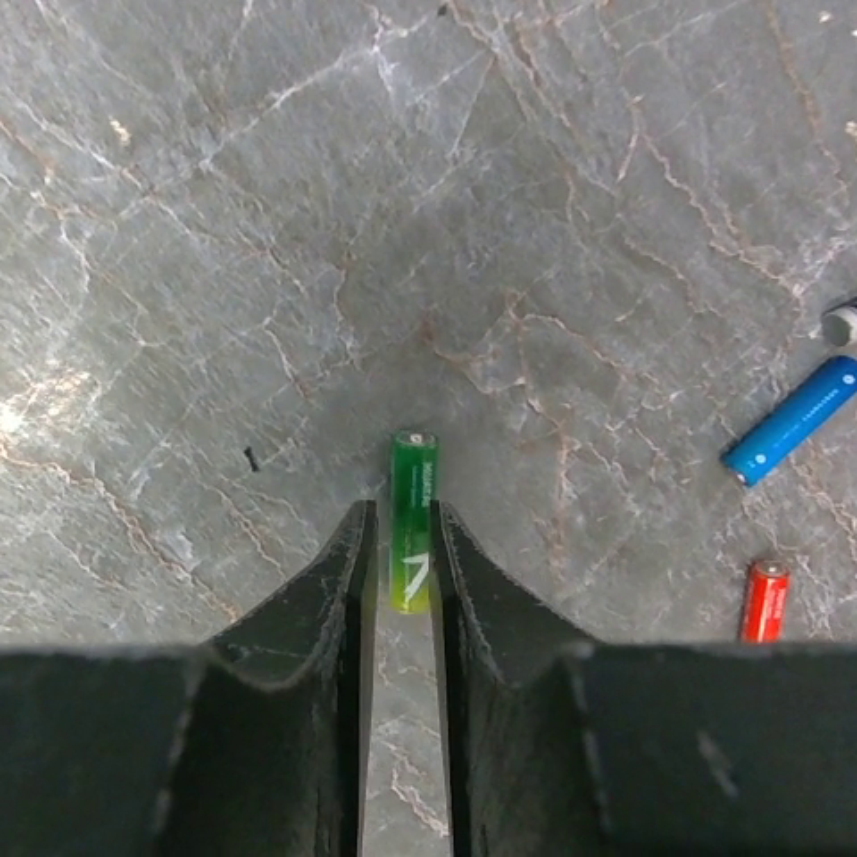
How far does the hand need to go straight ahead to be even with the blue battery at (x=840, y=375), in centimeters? I'd say 4.3 cm.
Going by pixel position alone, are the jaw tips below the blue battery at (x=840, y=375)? Yes.
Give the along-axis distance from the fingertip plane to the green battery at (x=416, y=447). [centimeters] 1.2 cm in the pointing direction.
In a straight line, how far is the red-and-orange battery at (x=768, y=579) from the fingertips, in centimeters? Something like 12.0 cm.
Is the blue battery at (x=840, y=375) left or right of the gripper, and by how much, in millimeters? Around 115 mm to the right.
